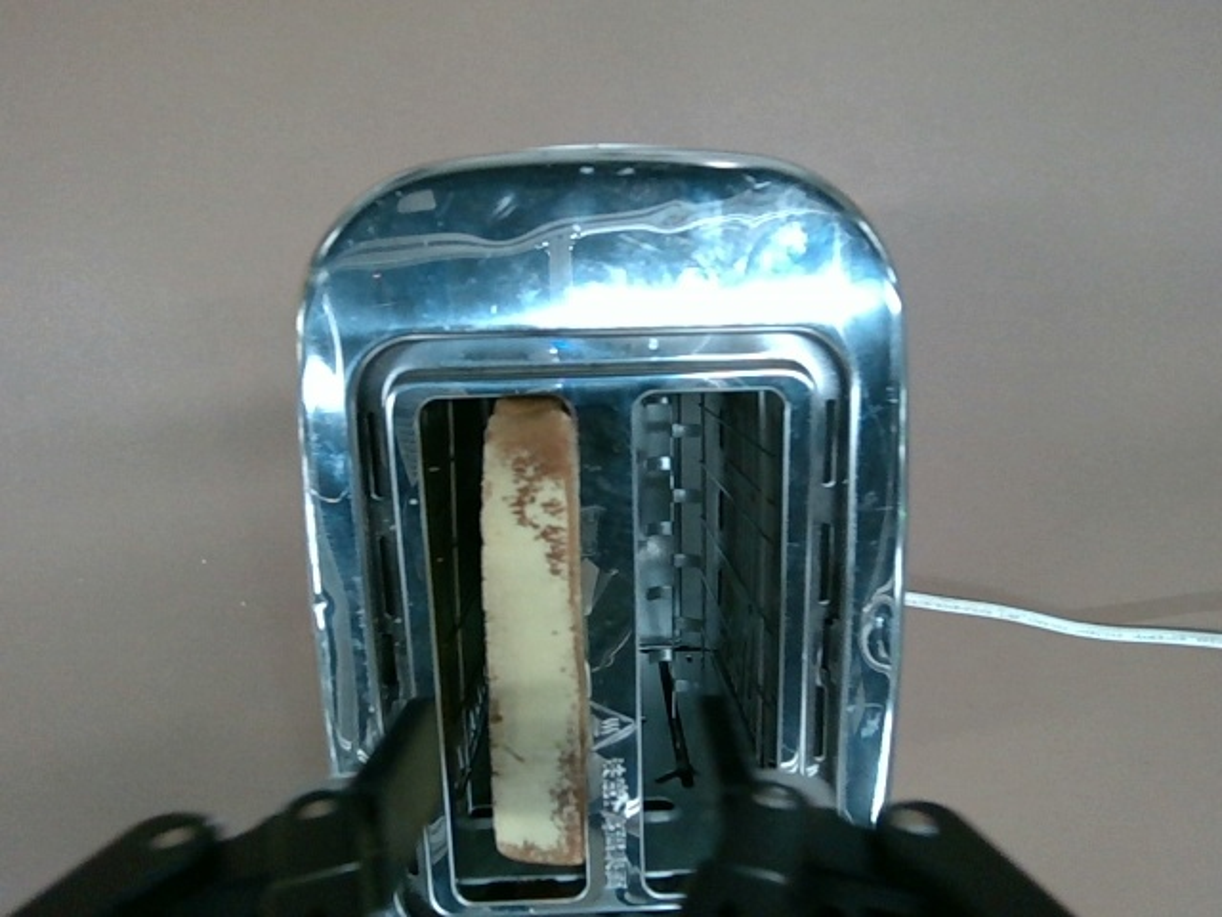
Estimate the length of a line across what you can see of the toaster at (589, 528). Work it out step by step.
Physical size: about 14.8 cm
Opposite edges: (308, 534), (903, 523)
Size in the image = sqrt((903 - 308)^2 + (534 - 523)^2) = 595 px
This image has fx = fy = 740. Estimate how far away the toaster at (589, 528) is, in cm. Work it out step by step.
Depth = focal length * physical size / size in the image = 740 * 14.8 / 595 = 18.4 cm
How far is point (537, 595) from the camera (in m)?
0.146
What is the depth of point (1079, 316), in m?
0.350
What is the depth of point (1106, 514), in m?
0.369
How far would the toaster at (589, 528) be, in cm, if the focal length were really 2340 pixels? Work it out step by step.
Depth = focal length * physical size / size in the image = 2340 * 14.8 / 595 = 58.2 cm
